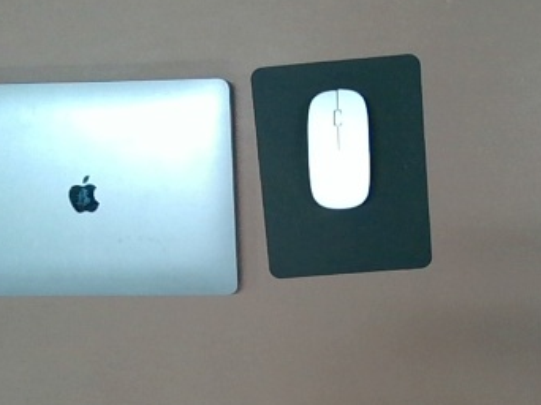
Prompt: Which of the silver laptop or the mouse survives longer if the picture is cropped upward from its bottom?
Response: The mouse.

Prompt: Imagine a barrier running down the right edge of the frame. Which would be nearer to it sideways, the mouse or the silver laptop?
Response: The mouse.

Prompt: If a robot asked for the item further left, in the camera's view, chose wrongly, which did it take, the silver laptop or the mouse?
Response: The mouse.

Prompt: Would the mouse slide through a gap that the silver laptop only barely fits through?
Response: Yes.

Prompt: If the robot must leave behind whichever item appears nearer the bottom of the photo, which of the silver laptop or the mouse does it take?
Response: The mouse.

